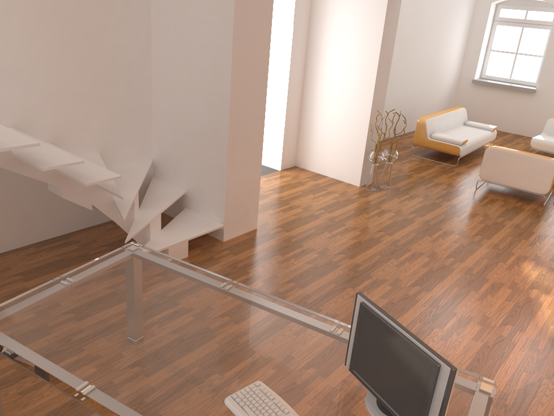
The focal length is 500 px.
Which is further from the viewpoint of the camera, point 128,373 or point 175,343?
point 175,343

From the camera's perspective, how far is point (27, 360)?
7.06 ft

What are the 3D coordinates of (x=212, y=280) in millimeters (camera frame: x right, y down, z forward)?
(-373, 415, 2885)

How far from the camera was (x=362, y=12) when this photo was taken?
6253 millimetres

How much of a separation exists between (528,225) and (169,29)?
469cm

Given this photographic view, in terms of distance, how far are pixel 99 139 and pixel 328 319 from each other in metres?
3.25

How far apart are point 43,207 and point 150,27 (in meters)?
2.01

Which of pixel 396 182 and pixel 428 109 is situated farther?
pixel 428 109

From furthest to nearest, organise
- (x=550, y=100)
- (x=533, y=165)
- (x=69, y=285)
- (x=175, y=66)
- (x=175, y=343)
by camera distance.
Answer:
(x=550, y=100), (x=533, y=165), (x=175, y=66), (x=69, y=285), (x=175, y=343)

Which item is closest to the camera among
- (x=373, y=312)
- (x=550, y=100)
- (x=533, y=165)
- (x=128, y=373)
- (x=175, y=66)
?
(x=373, y=312)

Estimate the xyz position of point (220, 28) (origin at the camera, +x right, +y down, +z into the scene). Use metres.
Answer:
(-0.49, -1.56, 4.34)

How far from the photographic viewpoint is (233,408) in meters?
1.98

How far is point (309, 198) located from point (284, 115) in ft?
4.54

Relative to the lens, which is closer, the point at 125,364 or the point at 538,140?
the point at 125,364

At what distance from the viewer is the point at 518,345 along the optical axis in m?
3.81

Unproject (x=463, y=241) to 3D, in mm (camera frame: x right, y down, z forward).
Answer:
(2046, 363, 5508)

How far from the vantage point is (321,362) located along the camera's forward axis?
2299 millimetres

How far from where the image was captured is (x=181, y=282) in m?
2.83

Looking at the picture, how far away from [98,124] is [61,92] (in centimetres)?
48

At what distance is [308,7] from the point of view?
666 centimetres

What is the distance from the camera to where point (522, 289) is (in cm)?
461

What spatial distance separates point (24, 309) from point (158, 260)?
790 mm

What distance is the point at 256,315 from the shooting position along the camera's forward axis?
260cm
